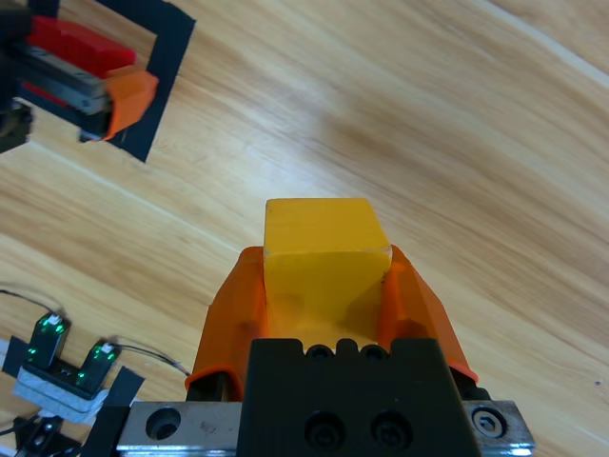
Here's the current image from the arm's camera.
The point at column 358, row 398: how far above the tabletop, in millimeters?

201

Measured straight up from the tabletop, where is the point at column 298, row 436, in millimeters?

209

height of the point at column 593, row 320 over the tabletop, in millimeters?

0

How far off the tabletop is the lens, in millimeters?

252

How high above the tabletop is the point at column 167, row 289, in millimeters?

0

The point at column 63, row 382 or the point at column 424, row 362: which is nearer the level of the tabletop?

point at column 63, row 382

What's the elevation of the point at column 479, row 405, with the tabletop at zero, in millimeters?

191

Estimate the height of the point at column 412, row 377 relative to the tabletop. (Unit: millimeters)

195

